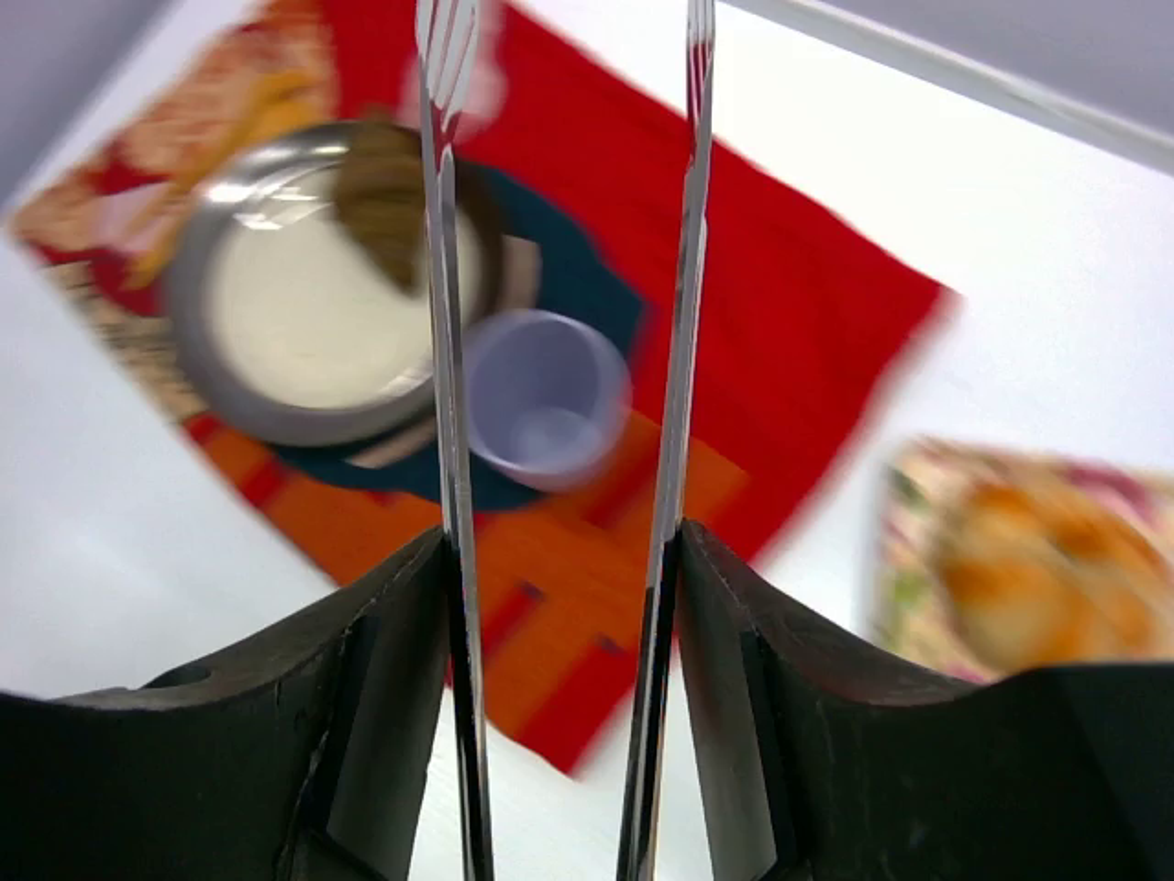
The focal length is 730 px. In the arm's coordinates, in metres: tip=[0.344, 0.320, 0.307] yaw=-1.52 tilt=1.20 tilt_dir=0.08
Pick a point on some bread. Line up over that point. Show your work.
Bread: at (1050, 579)
Spot straight below the gripper: (617, 630)
Offset right in the image ≈ 0.215 m
Offset up in the image ≈ 0.019 m
Image right, in the arm's axes = (cos(yaw), sin(yaw)) = (cos(-1.52), sin(-1.52)) = (0.051, -0.999)
Image up, in the arm's axes = (-sin(yaw), cos(yaw)) = (0.999, 0.051)
Move = offset right × image right + offset up × image up = 0.215 × (0.051, -0.999) + 0.019 × (0.999, 0.051) = (0.030, -0.214) m
New position = tip + move = (0.344, 0.320) + (0.030, -0.214) = (0.374, 0.106) m
Distance to move = √(0.030² + (-0.214)²) = 0.216 m
Lined up before the move (within 0.02 m)? 0.216 ≥ 0.02, so no
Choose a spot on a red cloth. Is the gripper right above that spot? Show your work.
Red cloth: at (809, 311)
Spot straight below the gripper: (617, 630)
Offset right in the image ≈ 0.120 m
Offset up in the image ≈ 0.184 m
Image right, in the arm's axes = (cos(yaw), sin(yaw)) = (cos(-1.52), sin(-1.52)) = (0.051, -0.999)
Image up, in the arm's axes = (-sin(yaw), cos(yaw)) = (0.999, 0.051)
Move = offset right × image right + offset up × image up = 0.120 × (0.051, -0.999) + 0.184 × (0.999, 0.051) = (0.190, -0.110) m
New position = tip + move = (0.344, 0.320) + (0.190, -0.110) = (0.534, 0.210) m
Distance to move = √(0.190² + (-0.110)²) = 0.220 m
Lined up (within 0.02 m)? 0.220 ≥ 0.02, so no
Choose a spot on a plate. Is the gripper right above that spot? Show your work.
Plate: at (303, 347)
Spot straight below the gripper: (617, 630)
Offset right in the image ≈ -0.191 m
Offset up in the image ≈ 0.173 m
Image right, in the arm's axes = (cos(yaw), sin(yaw)) = (cos(-1.52), sin(-1.52)) = (0.051, -0.999)
Image up, in the arm's axes = (-sin(yaw), cos(yaw)) = (0.999, 0.051)
Move = offset right × image right + offset up × image up = -0.191 × (0.051, -0.999) + 0.173 × (0.999, 0.051) = (0.163, 0.200) m
New position = tip + move = (0.344, 0.320) + (0.163, 0.200) = (0.507, 0.520) m
Distance to move = √(0.163² + 0.200²) = 0.258 m
Lined up (within 0.02 m)? 0.258 ≥ 0.02, so no
